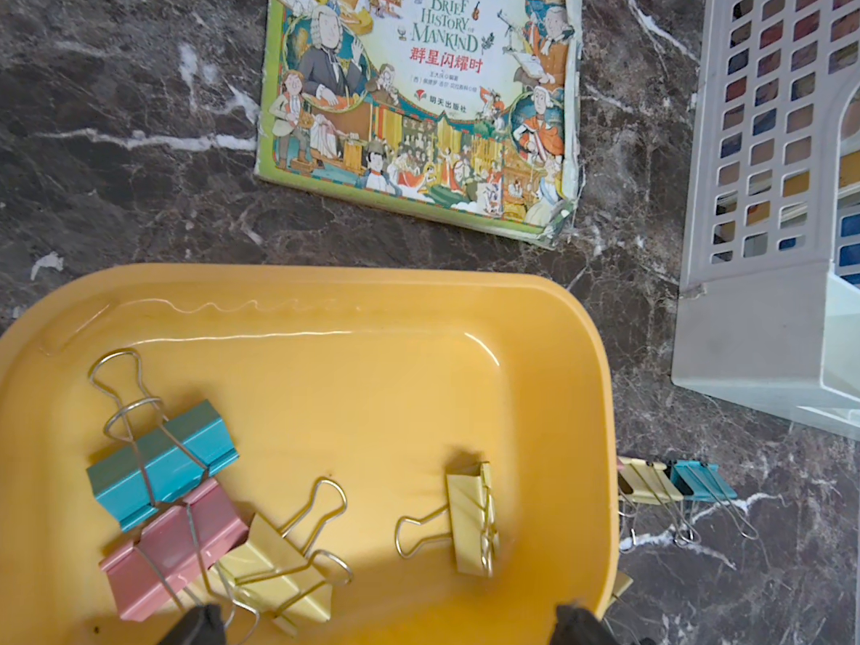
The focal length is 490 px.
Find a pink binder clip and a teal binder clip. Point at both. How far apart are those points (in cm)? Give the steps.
Pink binder clip: at (164, 550), depth ≈ 18.9 cm
Teal binder clip: at (168, 459), depth ≈ 18.8 cm
Offset across the image ≈ 3.3 cm
Depth offset = 18.9 − 18.8 = 0.1 cm
Total distance = √(offset across the image² + depth offset²) = √(3.3² + 0.1²) = 3.3 cm
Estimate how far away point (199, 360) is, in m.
0.209
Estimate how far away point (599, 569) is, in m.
0.229
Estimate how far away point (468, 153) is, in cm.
26.9
